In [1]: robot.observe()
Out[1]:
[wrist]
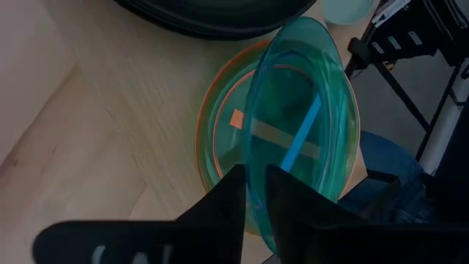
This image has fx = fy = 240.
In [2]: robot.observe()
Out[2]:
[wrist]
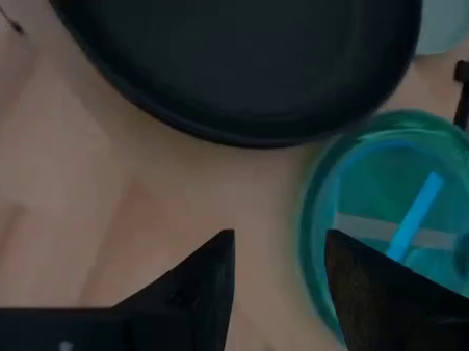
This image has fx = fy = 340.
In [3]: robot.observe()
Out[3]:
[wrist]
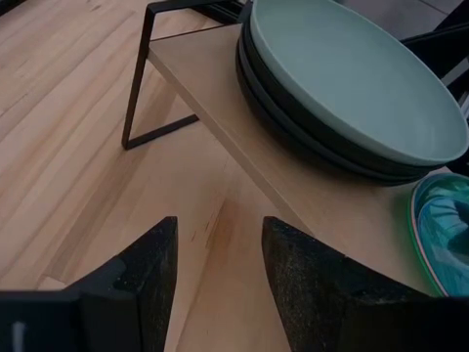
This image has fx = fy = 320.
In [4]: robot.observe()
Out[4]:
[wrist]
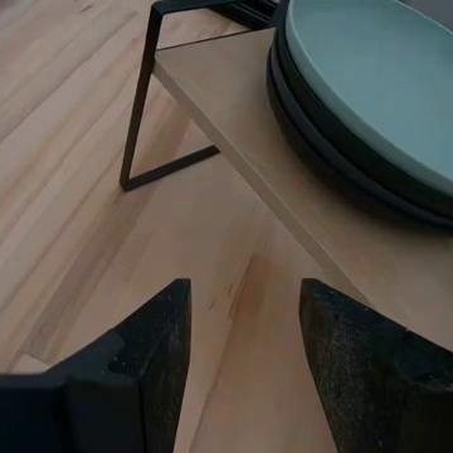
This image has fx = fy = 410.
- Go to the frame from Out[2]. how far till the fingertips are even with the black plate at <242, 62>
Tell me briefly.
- Roughly 101 mm ahead of the tips.
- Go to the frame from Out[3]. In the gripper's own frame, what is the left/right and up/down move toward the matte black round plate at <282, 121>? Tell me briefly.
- Roughly 50 mm to the right and 17 mm up.
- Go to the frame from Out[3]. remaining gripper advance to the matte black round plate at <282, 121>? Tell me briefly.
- 128 mm in the pointing direction.
